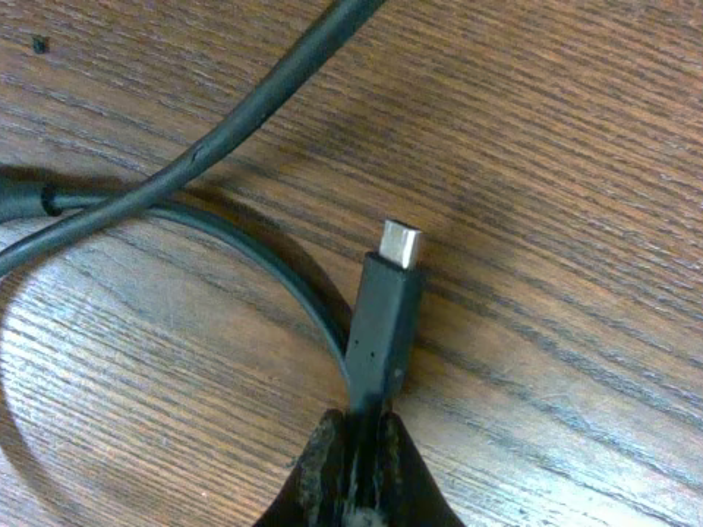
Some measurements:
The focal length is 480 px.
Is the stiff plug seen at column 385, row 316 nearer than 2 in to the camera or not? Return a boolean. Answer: false
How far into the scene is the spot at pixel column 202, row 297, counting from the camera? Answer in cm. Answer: 10.1
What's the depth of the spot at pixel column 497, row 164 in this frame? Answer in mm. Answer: 92
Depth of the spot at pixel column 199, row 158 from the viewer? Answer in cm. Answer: 9.3
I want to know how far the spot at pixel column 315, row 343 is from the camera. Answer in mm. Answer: 99
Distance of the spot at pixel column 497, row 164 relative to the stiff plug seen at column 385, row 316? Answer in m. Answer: 0.037
